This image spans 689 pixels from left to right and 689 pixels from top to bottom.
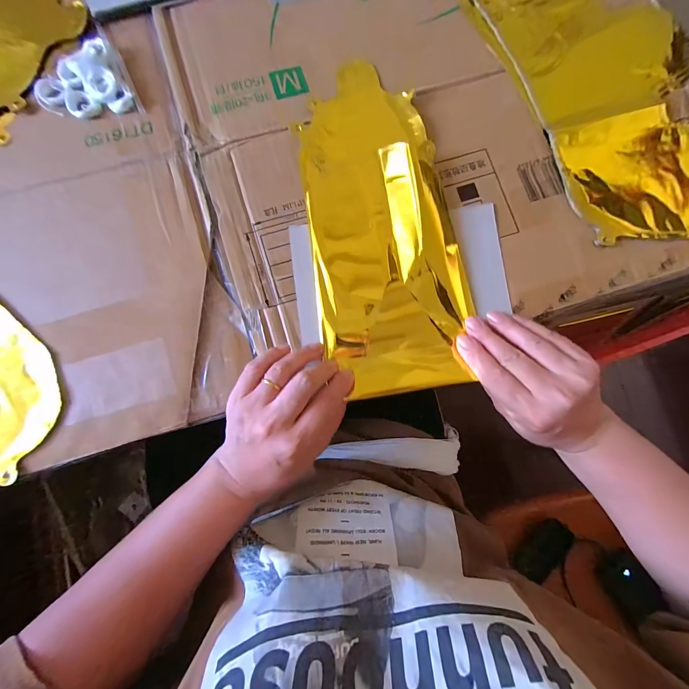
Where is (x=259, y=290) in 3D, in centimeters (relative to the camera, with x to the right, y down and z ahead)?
(-7.7, -4.9, 29.7)

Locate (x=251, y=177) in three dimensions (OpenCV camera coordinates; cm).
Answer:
(-8.8, -15.8, 31.0)

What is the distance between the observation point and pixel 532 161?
31.9cm

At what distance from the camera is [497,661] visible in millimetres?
168

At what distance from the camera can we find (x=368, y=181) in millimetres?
307

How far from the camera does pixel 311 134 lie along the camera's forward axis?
12.36 inches

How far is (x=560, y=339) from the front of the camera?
265 millimetres

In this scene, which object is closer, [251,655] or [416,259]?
[251,655]

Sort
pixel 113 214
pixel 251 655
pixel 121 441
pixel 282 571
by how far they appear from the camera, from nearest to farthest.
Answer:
1. pixel 251 655
2. pixel 282 571
3. pixel 121 441
4. pixel 113 214

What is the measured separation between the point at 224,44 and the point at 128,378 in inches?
13.61

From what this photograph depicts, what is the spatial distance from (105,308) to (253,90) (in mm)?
254

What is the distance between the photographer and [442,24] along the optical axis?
0.349 meters

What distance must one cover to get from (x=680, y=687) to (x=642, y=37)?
547 millimetres

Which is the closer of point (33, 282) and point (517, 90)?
point (33, 282)

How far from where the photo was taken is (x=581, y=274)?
307mm

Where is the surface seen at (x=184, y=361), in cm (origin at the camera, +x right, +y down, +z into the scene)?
(-13.7, 1.5, 28.1)

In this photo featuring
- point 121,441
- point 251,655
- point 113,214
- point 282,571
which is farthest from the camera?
point 113,214

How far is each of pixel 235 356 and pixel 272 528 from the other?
0.510ft

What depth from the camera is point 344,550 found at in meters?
0.282

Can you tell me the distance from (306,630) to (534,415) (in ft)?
0.658

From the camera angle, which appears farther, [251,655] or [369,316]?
[369,316]

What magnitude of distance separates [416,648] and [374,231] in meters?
0.295

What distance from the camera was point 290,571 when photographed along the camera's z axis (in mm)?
209
